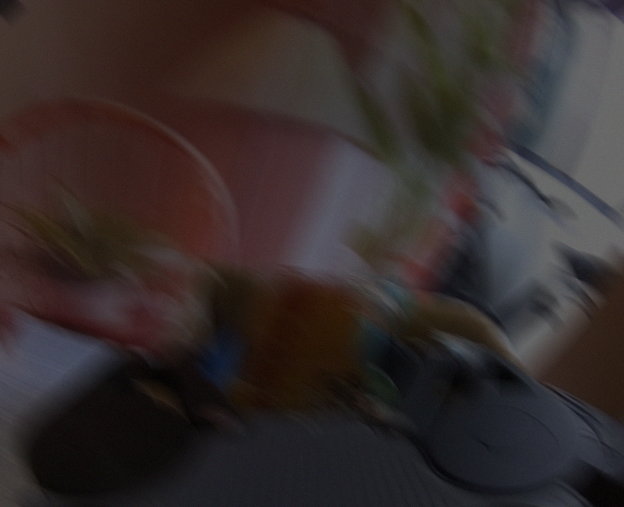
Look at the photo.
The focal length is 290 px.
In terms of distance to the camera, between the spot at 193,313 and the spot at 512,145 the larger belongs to the spot at 512,145.
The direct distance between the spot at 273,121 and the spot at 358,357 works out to 282 mm.
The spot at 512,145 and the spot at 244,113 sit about 1697 mm from each other.
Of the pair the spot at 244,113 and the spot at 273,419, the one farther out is the spot at 244,113.
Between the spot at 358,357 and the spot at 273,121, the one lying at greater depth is the spot at 273,121.
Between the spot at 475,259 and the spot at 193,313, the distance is 1225 mm.
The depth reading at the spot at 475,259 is 1103 mm.
